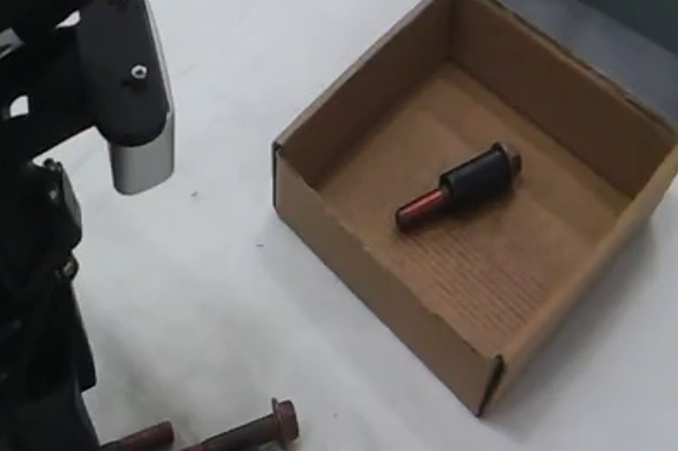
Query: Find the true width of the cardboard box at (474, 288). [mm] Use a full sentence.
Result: To fit around the cardboard box at (474, 288), the fingers should spread 140 mm.
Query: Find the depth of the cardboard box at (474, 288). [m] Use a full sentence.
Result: From the lens, the cardboard box at (474, 288) is about 0.395 m away.
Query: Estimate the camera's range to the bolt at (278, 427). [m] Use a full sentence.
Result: The range from the camera to the bolt at (278, 427) is 0.369 m.
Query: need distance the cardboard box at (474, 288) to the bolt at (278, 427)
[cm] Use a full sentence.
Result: The cardboard box at (474, 288) and the bolt at (278, 427) sit about 11.1 cm from each other.
